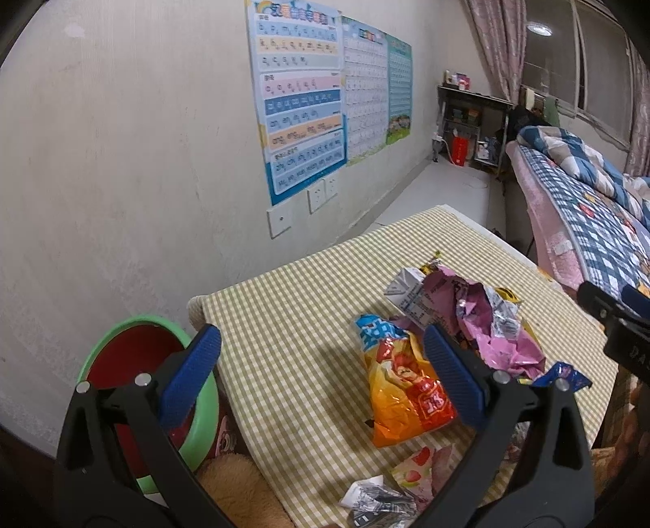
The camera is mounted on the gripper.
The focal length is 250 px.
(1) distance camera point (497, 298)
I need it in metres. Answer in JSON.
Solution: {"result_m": 0.184}
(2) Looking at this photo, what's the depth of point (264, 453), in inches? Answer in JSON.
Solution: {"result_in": 7.1}
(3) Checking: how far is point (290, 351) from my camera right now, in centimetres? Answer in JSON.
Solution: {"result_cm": 27.9}
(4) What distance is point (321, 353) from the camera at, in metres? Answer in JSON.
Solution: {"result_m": 0.275}
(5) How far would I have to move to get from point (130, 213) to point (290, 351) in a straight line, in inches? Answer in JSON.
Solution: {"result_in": 14.7}
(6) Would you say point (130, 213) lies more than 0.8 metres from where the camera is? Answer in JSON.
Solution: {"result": false}
